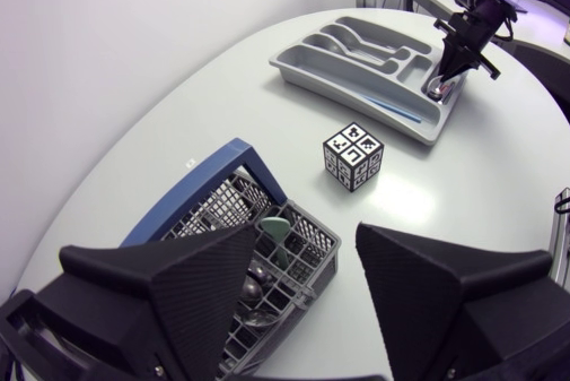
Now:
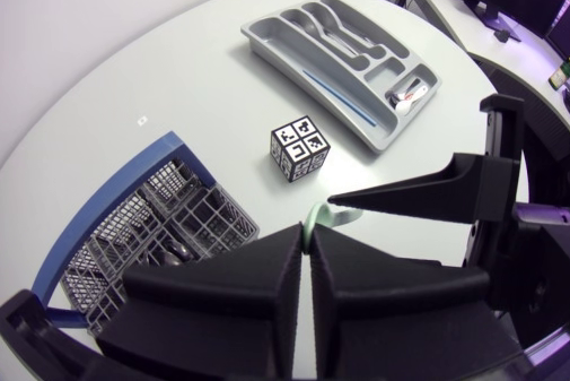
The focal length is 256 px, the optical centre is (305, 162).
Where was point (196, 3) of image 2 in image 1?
[220, 51]
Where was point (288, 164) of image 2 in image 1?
[346, 171]
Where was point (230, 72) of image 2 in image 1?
[269, 104]
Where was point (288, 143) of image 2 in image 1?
[342, 150]
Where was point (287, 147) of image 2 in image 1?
[342, 154]
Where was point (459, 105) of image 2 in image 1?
[492, 86]
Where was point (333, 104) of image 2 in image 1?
[375, 108]
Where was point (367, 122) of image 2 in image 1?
[411, 120]
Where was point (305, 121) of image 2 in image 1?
[353, 127]
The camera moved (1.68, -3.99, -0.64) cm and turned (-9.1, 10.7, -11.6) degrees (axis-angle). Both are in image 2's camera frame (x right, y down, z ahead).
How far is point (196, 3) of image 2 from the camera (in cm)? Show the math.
Same point in image 1: (220, 51)
Lens distortion: too large to triangulate
Depth ≈ 57.3 cm
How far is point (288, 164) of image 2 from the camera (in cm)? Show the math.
Same point in image 1: (346, 171)
Lens distortion: small
Corrected for the turn = (346, 171) rotated by (9.1, -10.7, 11.6) degrees = (300, 134)
Disparity in y = 134 − 164 = -30 px
Pixels from centre = 134 − 162 = -28 px
Depth = (focal length × move down − pixels from centre × move ahead) ÷ disparity = (256 × (-3.99) − (-28) × (-0.64)) ÷ (-30) = (-1021.44 − 17.92) ÷ (-30) = -1039.36 ÷ (-30) = 34.6 cm
